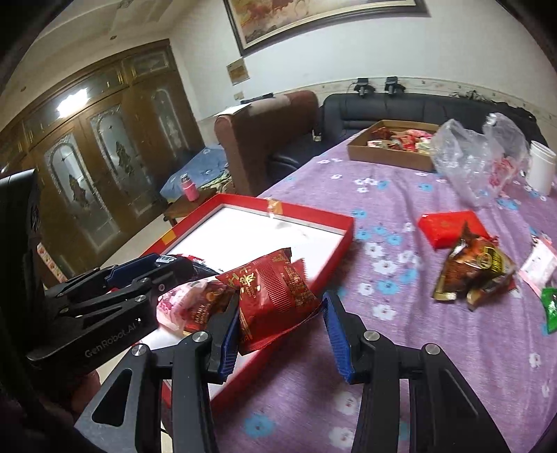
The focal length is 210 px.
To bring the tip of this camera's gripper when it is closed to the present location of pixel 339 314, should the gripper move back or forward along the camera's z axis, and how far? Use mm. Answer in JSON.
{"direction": "back", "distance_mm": 39}

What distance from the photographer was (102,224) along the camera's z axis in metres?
2.074

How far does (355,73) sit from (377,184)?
1616mm

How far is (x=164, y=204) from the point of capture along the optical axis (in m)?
2.769

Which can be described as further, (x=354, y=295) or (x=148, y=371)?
(x=354, y=295)

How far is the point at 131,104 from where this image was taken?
6.239 feet

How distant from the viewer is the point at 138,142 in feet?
7.223

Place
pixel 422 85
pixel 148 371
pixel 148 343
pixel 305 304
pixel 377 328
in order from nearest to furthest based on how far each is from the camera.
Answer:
pixel 148 371 < pixel 305 304 < pixel 377 328 < pixel 148 343 < pixel 422 85

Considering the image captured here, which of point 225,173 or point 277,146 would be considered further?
point 225,173

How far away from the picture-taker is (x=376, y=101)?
1.175m

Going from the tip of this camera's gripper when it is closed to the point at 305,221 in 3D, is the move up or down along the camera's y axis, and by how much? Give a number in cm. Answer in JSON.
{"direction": "up", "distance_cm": 6.1}

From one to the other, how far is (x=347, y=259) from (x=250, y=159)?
49.54 inches

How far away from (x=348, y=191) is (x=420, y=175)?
15.7 centimetres

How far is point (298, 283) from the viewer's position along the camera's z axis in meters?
0.109

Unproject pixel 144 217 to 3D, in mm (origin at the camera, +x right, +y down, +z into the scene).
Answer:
(-1972, -321, 2564)

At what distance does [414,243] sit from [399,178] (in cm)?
18.4

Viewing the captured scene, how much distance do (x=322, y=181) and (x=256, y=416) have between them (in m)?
0.377

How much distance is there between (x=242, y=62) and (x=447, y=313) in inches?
105.28

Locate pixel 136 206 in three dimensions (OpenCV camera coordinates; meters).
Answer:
(-2.039, -0.459, 2.445)

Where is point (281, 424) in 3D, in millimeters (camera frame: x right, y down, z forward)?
(-2, 136, 114)

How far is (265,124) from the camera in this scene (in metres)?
1.298

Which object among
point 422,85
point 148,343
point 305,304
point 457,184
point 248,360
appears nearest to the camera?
point 305,304

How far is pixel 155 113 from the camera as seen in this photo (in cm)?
223.8

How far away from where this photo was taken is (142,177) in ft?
7.905

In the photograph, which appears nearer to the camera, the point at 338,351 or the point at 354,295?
the point at 338,351

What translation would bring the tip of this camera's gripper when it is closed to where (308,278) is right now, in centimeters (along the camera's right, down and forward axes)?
(2.4, 0.4, 9.1)

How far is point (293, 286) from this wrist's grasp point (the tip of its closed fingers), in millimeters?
26
